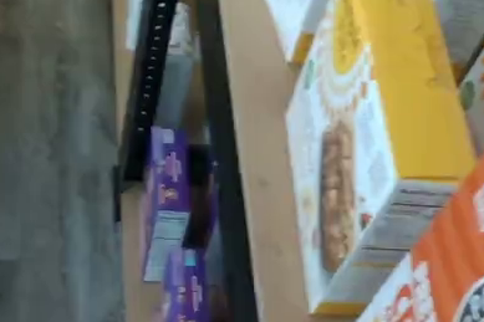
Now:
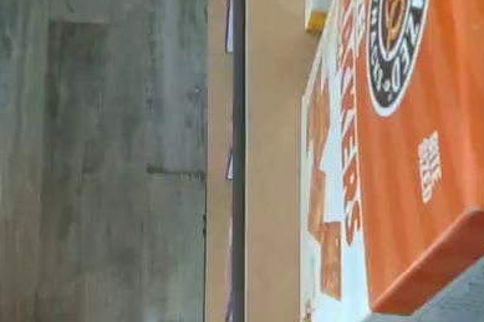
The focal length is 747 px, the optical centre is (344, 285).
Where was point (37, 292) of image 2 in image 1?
out of view
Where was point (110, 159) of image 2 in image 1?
out of view
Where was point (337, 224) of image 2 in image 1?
out of view
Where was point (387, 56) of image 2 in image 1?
out of view
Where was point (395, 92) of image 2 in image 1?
out of view
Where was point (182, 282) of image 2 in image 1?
out of view
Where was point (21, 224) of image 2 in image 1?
out of view
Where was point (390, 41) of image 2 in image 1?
out of view
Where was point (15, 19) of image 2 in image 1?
out of view
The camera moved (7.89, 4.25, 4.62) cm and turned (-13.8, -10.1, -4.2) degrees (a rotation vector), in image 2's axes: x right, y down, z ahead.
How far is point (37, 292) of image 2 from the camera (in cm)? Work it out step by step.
In image 1: out of view, so can't triangulate
Estimated depth ≈ 101.8 cm
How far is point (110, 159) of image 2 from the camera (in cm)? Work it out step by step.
In image 1: out of view, so can't triangulate
Estimated depth ≈ 108.8 cm
